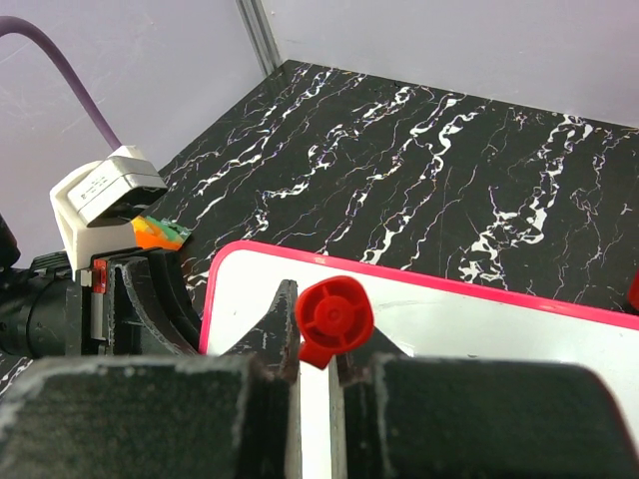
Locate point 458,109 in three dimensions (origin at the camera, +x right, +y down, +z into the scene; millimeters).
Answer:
(192, -191, 552)

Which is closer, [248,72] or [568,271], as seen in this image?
[568,271]

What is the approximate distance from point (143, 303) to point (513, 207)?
1.269 feet

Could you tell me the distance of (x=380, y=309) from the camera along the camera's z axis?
0.211 metres

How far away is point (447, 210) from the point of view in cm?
45.2

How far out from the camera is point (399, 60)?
1.976 feet

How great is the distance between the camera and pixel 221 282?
24.9cm

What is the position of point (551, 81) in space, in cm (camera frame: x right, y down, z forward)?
(28.7, -20.5, 48.7)

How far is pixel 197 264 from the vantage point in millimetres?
489

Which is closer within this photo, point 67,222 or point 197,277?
point 67,222

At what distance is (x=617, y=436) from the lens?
0.037 meters

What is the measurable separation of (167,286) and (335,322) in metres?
0.206

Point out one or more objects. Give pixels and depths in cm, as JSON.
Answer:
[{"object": "red-capped marker", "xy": [334, 318], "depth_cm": 8.6}]

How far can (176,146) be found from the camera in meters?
0.669

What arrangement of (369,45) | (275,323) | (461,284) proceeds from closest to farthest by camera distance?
(275,323)
(461,284)
(369,45)

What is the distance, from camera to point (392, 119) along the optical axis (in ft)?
1.875

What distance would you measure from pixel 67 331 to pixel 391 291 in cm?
18.7

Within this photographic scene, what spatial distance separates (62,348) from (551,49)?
0.569m
